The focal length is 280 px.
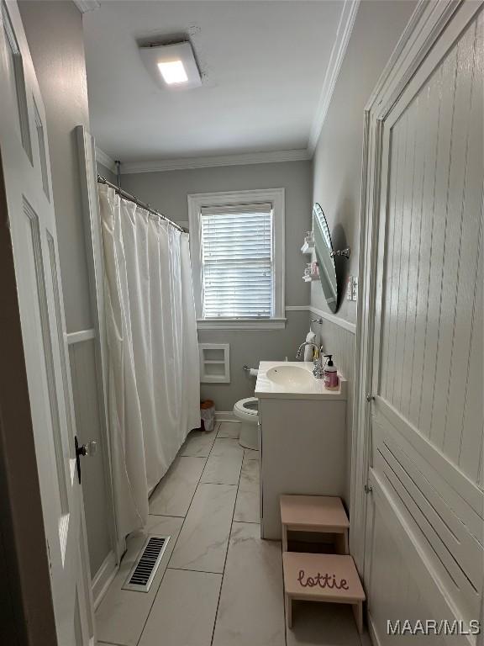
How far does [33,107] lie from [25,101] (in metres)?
0.10

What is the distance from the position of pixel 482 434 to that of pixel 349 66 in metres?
1.73

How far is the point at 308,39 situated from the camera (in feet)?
4.78

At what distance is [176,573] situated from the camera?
1.41 meters

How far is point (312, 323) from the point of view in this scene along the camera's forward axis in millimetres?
2613

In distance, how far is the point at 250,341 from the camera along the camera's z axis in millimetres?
2887

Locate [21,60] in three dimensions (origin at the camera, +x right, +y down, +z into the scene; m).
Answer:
(-0.44, -0.52, 0.56)

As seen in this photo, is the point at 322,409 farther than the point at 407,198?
Yes

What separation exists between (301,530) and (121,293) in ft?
4.93

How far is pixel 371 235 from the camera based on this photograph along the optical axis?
108 cm

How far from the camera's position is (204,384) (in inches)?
118

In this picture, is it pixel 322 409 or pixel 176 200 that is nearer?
pixel 322 409

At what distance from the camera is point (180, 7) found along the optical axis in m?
1.28

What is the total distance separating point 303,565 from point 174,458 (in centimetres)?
129

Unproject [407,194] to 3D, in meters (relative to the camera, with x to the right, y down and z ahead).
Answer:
(0.50, -0.39, 0.84)

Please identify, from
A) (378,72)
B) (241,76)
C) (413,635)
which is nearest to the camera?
(413,635)

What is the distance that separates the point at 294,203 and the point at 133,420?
2.35 meters

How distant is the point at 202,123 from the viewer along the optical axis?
2.16m

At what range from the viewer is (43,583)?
38cm

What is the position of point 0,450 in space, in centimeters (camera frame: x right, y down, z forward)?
(-28, 15, 33)

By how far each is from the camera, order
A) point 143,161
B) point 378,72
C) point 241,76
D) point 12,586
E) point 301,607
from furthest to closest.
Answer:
point 143,161
point 241,76
point 301,607
point 378,72
point 12,586

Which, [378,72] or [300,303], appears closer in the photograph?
[378,72]

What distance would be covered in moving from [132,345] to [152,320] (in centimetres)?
38
